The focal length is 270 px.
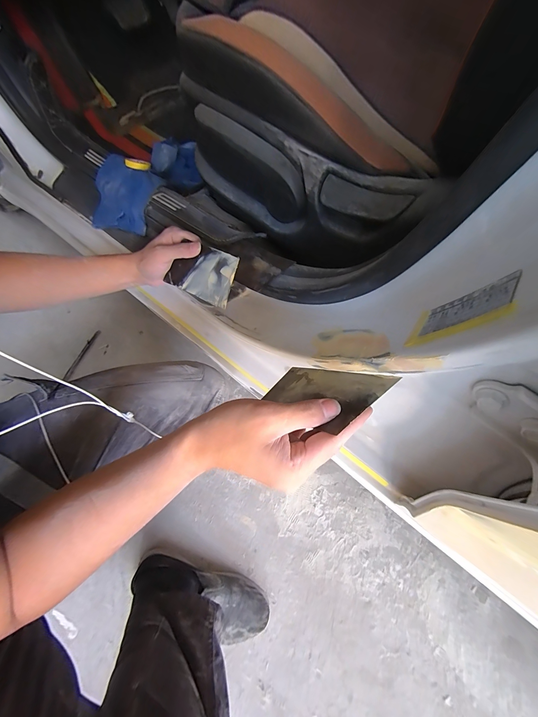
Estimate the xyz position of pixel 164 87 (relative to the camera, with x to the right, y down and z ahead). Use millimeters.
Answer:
(-297, -773, 781)

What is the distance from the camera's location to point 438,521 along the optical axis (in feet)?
0.83

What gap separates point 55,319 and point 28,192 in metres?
0.33

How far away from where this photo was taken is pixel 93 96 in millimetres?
727

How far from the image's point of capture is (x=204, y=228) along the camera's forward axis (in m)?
0.47

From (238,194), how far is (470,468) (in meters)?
0.52

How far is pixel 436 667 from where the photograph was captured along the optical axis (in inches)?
19.78

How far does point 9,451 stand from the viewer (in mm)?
350

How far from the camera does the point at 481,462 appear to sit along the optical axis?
249 mm

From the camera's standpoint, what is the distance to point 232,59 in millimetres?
347

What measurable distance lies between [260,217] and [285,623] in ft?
2.49

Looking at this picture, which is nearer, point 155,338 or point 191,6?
point 191,6

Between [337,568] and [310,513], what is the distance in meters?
0.11

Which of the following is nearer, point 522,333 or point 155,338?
point 522,333

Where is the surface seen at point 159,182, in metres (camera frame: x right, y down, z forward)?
(-0.209, -0.336, 0.524)

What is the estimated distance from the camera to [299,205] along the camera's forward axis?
0.39 meters

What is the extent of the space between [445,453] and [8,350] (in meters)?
1.06

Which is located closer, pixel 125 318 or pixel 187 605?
pixel 187 605

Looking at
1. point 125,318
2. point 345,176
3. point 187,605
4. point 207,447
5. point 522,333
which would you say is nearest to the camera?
point 522,333

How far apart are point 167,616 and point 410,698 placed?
474 millimetres

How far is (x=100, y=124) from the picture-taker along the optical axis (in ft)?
2.33

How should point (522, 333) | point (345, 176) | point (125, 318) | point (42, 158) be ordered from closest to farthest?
point (522, 333)
point (345, 176)
point (42, 158)
point (125, 318)

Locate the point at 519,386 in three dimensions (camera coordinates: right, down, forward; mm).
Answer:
(161, 18, 176)
